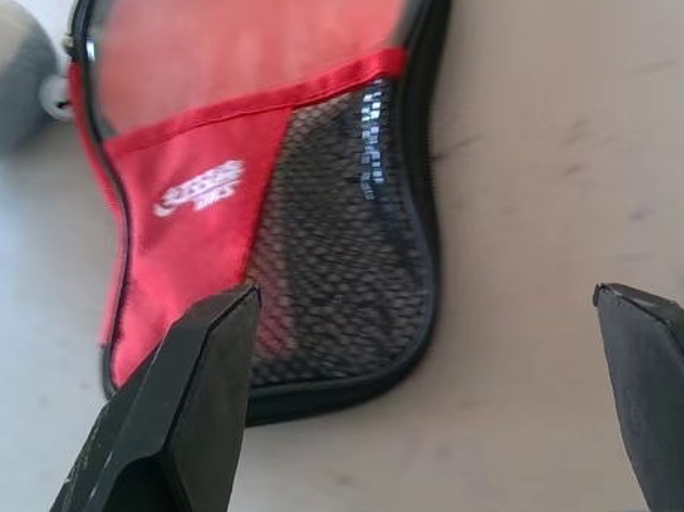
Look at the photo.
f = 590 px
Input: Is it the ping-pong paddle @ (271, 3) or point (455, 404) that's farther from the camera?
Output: ping-pong paddle @ (271, 3)
